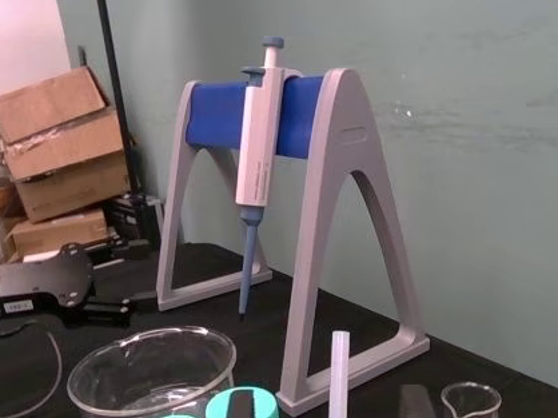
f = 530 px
**Please tell me the depth of pixel (108,233) as seen from the camera. Reply in plain English.**
About 1895mm from the camera.

**Of pixel (485,301) and pixel (19,379), which lies nearer to the camera? Reply in plain English.**
Pixel (19,379) is the nearer one.

**What's the distance to pixel (142,234) from the camera position? Reply in plain English.**
Its depth is about 1391mm.

**Which one's nearer, pixel (46,187) or pixel (309,130)? Reply in plain English.**
That would be pixel (309,130).

**What is the direct line distance between pixel (142,234) and pixel (46,187)? Reply in plain English.**
About 597mm, straight-line.

**Let me know the depth of pixel (127,341). Reply in plain English.**
The depth is 341mm.

**distance pixel (309,130) and pixel (19,379)
Reply in plain English.**
Looks like 386mm.

